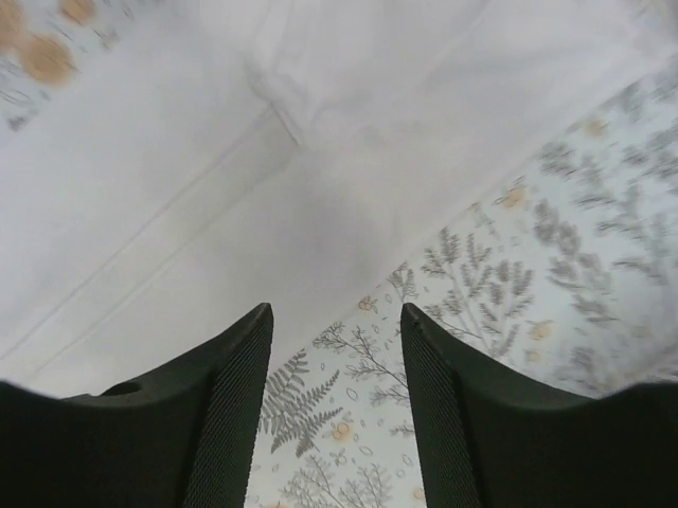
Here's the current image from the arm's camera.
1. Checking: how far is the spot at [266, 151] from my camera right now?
The depth of the spot at [266, 151] is 27.8cm.
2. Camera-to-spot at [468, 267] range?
Relative to the camera, the spot at [468, 267] sits at a depth of 29.3cm.
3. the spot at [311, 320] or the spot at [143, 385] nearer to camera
Depth-wise, of the spot at [311, 320] and the spot at [143, 385], the nearer is the spot at [143, 385].
